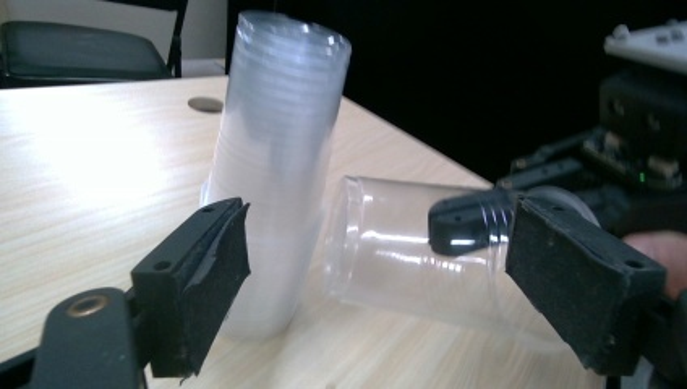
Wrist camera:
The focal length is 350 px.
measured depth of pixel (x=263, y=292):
0.200 meters.
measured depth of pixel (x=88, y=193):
0.288 meters.
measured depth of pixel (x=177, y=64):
1.093 meters.
